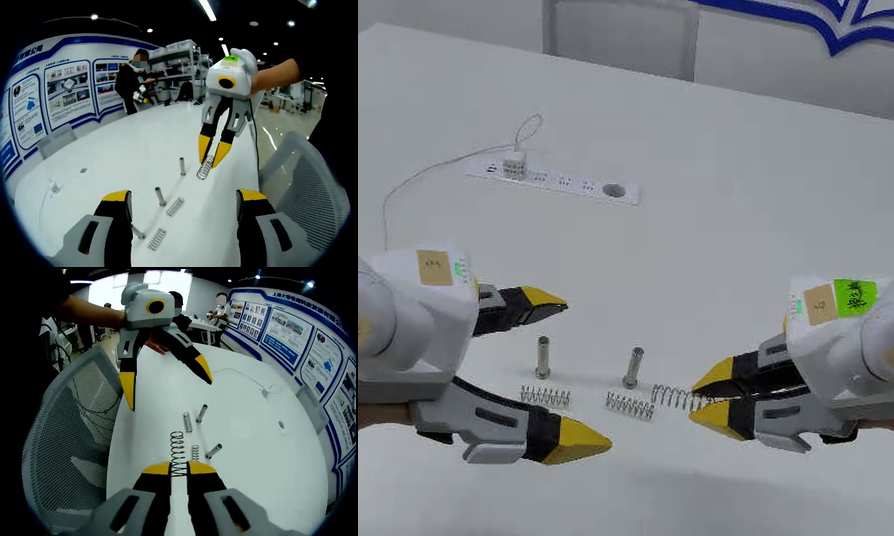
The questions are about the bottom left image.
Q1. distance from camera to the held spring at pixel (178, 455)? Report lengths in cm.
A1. 23.8 cm

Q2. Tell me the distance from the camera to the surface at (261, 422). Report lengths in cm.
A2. 34.4 cm

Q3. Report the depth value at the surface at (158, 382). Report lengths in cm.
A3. 38.8 cm

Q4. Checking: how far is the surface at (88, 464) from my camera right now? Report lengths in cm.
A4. 18.6 cm

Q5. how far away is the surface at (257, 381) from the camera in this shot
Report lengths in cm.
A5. 54.6 cm

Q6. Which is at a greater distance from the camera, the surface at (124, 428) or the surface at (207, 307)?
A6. the surface at (207, 307)

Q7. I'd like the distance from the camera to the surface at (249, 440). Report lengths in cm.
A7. 28.9 cm

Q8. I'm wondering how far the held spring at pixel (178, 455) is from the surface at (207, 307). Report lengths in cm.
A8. 499.1 cm

